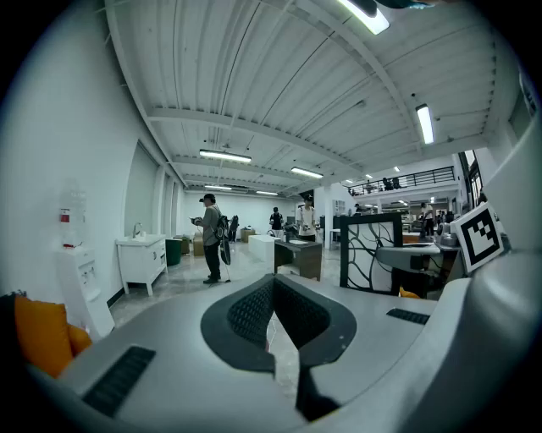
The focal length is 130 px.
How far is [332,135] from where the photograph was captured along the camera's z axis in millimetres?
2311

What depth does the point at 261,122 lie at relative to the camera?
202.8 cm

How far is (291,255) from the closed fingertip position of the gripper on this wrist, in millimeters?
2649

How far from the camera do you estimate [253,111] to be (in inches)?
69.11

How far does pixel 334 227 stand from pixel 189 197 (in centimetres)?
614.4

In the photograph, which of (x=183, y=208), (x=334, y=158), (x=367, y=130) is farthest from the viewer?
(x=183, y=208)

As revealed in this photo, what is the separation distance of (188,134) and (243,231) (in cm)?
429.7

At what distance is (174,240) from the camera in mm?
2501

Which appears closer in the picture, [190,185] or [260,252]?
[260,252]

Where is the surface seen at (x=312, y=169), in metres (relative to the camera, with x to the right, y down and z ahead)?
(1.375, -1.526, 4.161)

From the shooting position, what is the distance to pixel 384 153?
2613 millimetres

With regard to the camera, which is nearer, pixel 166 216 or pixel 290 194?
pixel 166 216

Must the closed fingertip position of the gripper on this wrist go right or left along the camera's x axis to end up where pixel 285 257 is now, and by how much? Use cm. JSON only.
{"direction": "right", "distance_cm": 25.5}

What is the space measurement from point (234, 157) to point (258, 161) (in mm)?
1145

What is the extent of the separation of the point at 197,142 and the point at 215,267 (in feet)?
8.94

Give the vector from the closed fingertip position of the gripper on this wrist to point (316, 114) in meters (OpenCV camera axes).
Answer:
(0.728, -1.744, 1.676)

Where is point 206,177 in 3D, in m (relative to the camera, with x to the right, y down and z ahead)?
(-2.630, -1.443, 4.592)

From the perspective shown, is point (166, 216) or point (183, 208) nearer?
point (166, 216)

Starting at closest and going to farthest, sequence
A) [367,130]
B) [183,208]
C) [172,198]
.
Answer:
[367,130] < [172,198] < [183,208]

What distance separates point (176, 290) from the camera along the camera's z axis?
1.53 metres

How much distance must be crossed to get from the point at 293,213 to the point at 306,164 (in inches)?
102.47

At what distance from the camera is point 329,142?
2.57m

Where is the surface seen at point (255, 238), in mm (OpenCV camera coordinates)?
(-557, 799, 3951)

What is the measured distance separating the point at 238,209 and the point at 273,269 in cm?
334.4

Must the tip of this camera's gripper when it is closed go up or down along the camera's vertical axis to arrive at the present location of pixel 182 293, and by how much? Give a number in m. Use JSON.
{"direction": "down", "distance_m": 1.148}

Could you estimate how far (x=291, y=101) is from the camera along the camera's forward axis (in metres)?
1.55

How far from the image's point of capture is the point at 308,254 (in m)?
1.85
